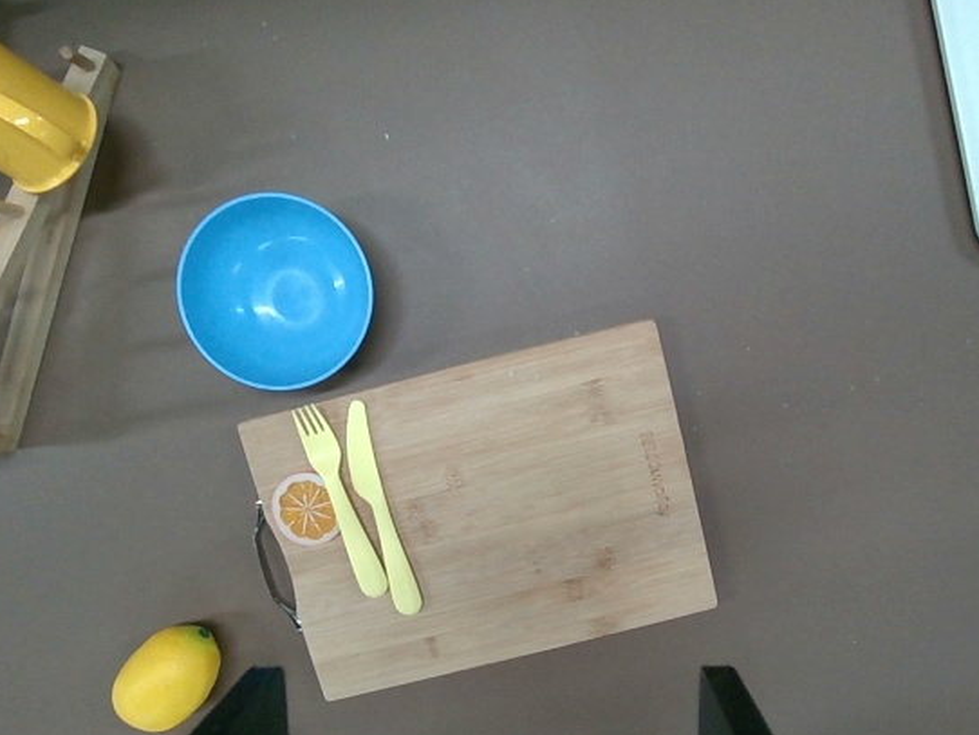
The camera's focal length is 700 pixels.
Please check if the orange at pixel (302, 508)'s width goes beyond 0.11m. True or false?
false
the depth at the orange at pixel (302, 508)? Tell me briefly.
The distance from the camera to the orange at pixel (302, 508) is 0.538m.
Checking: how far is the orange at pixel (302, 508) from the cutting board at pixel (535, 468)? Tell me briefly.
From the orange at pixel (302, 508) to the cutting board at pixel (535, 468) it is 0.182m.
